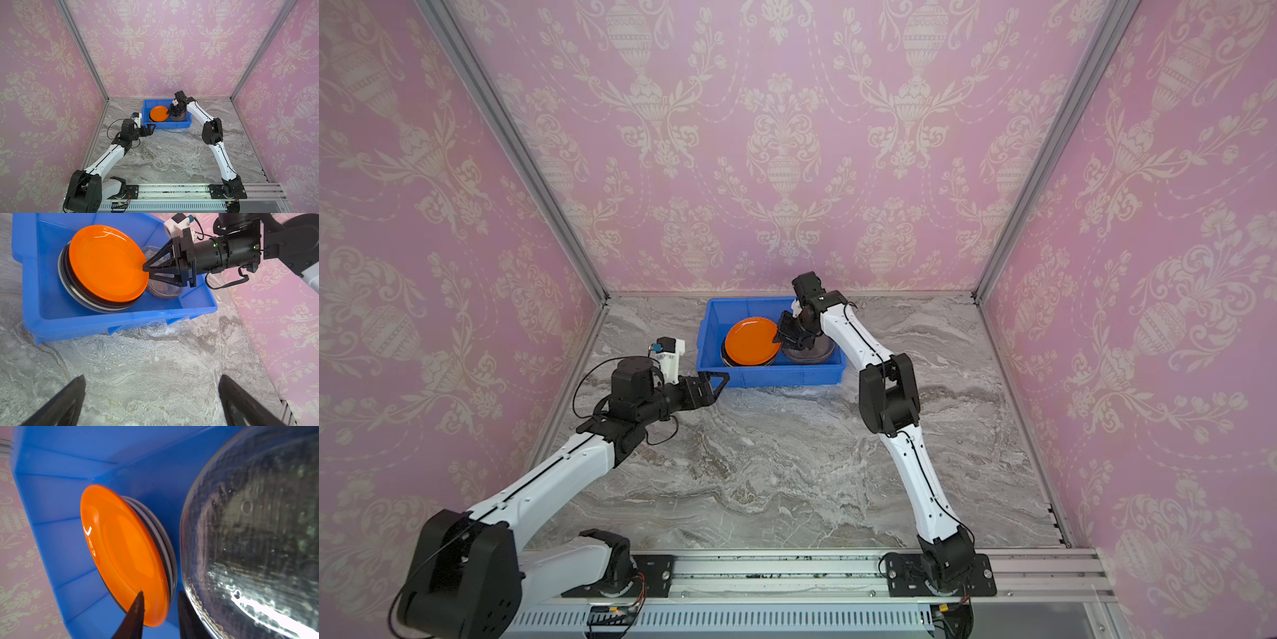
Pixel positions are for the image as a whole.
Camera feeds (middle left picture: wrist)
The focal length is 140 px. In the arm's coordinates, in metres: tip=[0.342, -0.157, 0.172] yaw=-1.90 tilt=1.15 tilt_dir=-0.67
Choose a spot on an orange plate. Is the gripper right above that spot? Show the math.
Orange plate: at (106, 263)
Where the gripper would land: (87, 391)
Gap right in the picture ≈ -0.025 m, ignoring height (the point only appears right of the landing spot because of the viewpoint)
Gap up in the picture ≈ 0.192 m
Picture right, in the arm's axes = (cos(yaw), sin(yaw)) = (cos(-1.90), sin(-1.90)) = (-0.323, -0.946)
Picture up, in the arm's axes = (-sin(yaw), cos(yaw)) = (0.946, -0.323)
Move = gap right · picture right + gap up · picture up = -0.025 · (-0.323, -0.946) + 0.192 · (0.946, -0.323) = (0.190, -0.038) m
Target = tip + move = (0.342, -0.157) + (0.190, -0.038) = (0.532, -0.195) m
Distance to move = √(0.190² + (-0.038)²) = 0.194 m
Lined up (within 0.02 m)? 0.194 ≥ 0.02, so no
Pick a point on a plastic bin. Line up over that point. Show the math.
Plastic bin: at (27, 267)
Where the gripper would land: (87, 391)
Gap right in the picture ≈ -0.103 m
Gap up in the picture ≈ 0.093 m
Picture right, in the arm's axes = (cos(yaw), sin(yaw)) = (cos(-1.90), sin(-1.90)) = (-0.323, -0.946)
Picture up, in the arm's axes = (-sin(yaw), cos(yaw)) = (0.946, -0.323)
Move = gap right · picture right + gap up · picture up = -0.103 · (-0.323, -0.946) + 0.093 · (0.946, -0.323) = (0.121, 0.067) m
Target = tip + move = (0.342, -0.157) + (0.121, 0.067) = (0.463, -0.090) m
Distance to move = √(0.121² + 0.067²) = 0.138 m
Lined up before the move (within 0.02 m)? 0.138 ≥ 0.02, so no
